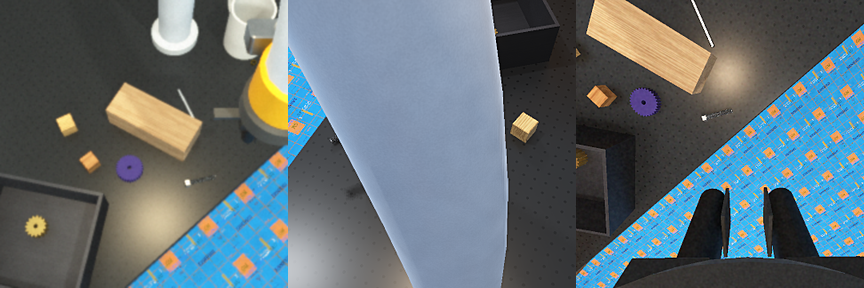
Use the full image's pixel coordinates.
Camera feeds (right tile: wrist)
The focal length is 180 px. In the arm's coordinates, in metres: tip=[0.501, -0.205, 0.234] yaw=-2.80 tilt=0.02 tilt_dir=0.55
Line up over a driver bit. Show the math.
Driver bit: pixel (702, 23)
Where the gripper would land: (748, 120)
Gap right in the image ≈ -0.066 m
Gap up in the image ≈ 0.148 m
Image right, in the arm's axes = (cos(yaw), sin(yaw)) = (cos(-2.80), sin(-2.80)) = (-0.942, -0.335)
Image up, in the arm's axes = (-sin(yaw), cos(yaw)) = (0.335, -0.942)
Move = gap right × image right + gap up × image up = -0.066 × (-0.942, -0.335) + 0.148 × (0.335, -0.942) = (0.112, -0.117) m
Target = tip + move = (0.501, -0.205) + (0.112, -0.117) = (0.613, -0.322) m
Distance to move = √(0.112² + (-0.117)²) = 0.162 m
Lined up to begin with (within 0.02 m)? 0.162 ≥ 0.02, so no
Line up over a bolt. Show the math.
Bolt: pixel (715, 114)
Where the gripper would land: (748, 120)
Gap right in the image ≈ -0.055 m
Gap up in the image ≈ 0.012 m
Image right, in the arm's axes = (cos(yaw), sin(yaw)) = (cos(-2.80), sin(-2.80)) = (-0.942, -0.335)
Image up, in the arm's axes = (-sin(yaw), cos(yaw)) = (0.335, -0.942)
Move = gap right × image right + gap up × image up = -0.055 × (-0.942, -0.335) + 0.012 × (0.335, -0.942) = (0.056, 0.007) m
Target = tip + move = (0.501, -0.205) + (0.056, 0.007) = (0.557, -0.198) m
Distance to move = √(0.056² + 0.007²) = 0.056 m
Lined up to begin with (within 0.02 m)? 0.056 ≥ 0.02, so no
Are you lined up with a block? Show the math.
Block: pixel (650, 44)
Where the gripper would land: (748, 120)
Gap right in the image ≈ -0.127 m
Gap up in the image ≈ 0.113 m
Image right, in the arm's axes = (cos(yaw), sin(yaw)) = (cos(-2.80), sin(-2.80)) = (-0.942, -0.335)
Image up, in the arm's axes = (-sin(yaw), cos(yaw)) = (0.335, -0.942)
Move = gap right × image right + gap up × image up = -0.127 × (-0.942, -0.335) + 0.113 × (0.335, -0.942) = (0.157, -0.064) m
Target = tip + move = (0.501, -0.205) + (0.157, -0.064) = (0.658, -0.269) m
Distance to move = √(0.157² + (-0.064)²) = 0.170 m
Lined up (within 0.02 m)? 0.170 ≥ 0.02, so no
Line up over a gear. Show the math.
Gear: pixel (645, 102)
Where the gripper would land: (748, 120)
Gap right in the image ≈ -0.177 m
Gap up in the image ≈ 0.034 m
Image right, in the arm's axes = (cos(yaw), sin(yaw)) = (cos(-2.80), sin(-2.80)) = (-0.942, -0.335)
Image up, in the arm's axes = (-sin(yaw), cos(yaw)) = (0.335, -0.942)
Move = gap right × image right + gap up × image up = -0.177 × (-0.942, -0.335) + 0.034 × (0.335, -0.942) = (0.178, 0.027) m
Target = tip + move = (0.501, -0.205) + (0.178, 0.027) = (0.679, -0.178) m
Distance to move = √(0.178² + 0.027²) = 0.180 m
Lined up to begin with (within 0.02 m)? 0.180 ≥ 0.02, so no
